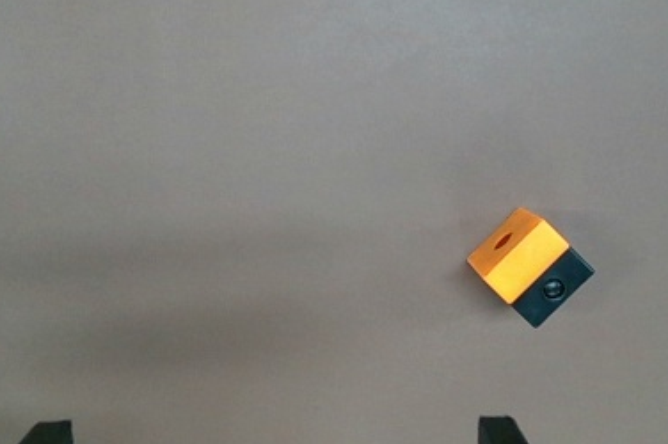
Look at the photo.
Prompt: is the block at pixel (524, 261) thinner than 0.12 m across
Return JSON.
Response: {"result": true}

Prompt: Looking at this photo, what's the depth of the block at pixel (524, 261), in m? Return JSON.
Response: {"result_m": 0.575}

